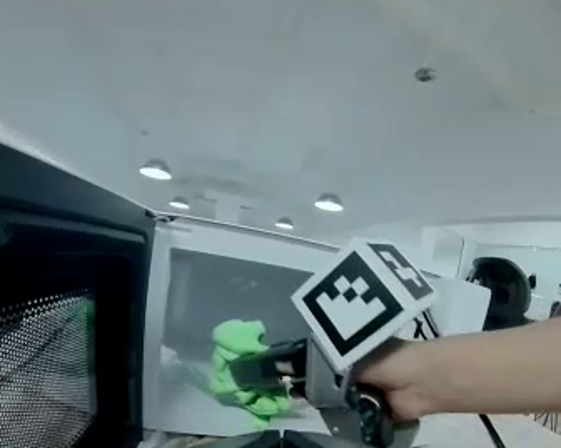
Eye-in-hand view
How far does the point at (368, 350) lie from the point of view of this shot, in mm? ~133 mm
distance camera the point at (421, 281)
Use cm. ~17.0 cm
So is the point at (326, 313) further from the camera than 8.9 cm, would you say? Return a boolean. True
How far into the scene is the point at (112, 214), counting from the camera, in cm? ~15.6 cm
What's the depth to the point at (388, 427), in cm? ~13.8 cm
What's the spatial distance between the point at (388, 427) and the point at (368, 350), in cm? ~7.8 cm
